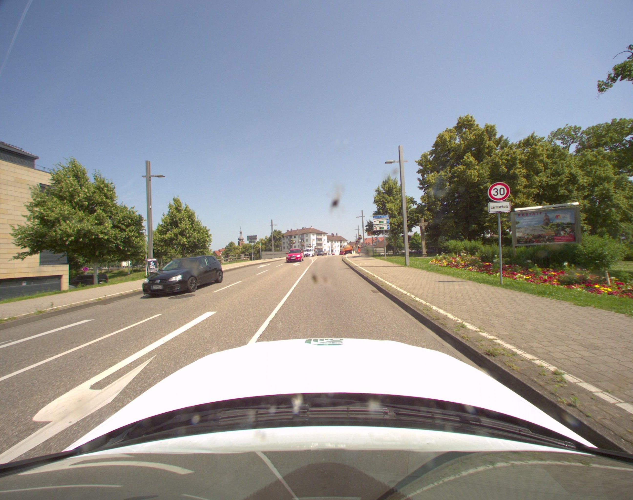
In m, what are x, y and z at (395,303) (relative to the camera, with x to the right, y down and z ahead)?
(2.05, 1.51, 6.55)

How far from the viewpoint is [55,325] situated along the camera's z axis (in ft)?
19.0

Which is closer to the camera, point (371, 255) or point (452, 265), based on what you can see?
point (452, 265)

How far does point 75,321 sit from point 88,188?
38.6 ft

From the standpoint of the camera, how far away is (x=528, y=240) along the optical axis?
1360 cm

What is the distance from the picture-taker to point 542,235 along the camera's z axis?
13.3 meters

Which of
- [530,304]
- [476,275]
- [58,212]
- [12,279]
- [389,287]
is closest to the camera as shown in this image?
[530,304]

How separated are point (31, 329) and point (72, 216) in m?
10.9

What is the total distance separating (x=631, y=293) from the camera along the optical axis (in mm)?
5535

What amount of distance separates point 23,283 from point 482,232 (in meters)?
44.1

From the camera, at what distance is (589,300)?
4940 mm

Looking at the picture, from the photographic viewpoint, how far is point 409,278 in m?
9.87

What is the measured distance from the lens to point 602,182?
1018 inches

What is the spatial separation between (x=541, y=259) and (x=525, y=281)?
5681mm

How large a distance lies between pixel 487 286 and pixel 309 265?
47.8 feet

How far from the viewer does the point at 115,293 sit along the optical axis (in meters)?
10.0

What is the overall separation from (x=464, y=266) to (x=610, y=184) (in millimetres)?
26593

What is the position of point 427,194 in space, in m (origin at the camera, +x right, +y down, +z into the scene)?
(11.40, -5.69, 25.30)

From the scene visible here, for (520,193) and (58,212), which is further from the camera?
(520,193)

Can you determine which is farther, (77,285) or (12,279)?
(12,279)

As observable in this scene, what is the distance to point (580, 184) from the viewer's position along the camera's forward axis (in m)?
24.6

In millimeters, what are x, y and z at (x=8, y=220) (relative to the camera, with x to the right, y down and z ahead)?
(-24526, -2171, 18615)

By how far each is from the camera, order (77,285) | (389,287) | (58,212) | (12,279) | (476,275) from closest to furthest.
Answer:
(389,287) < (476,275) < (77,285) < (58,212) < (12,279)
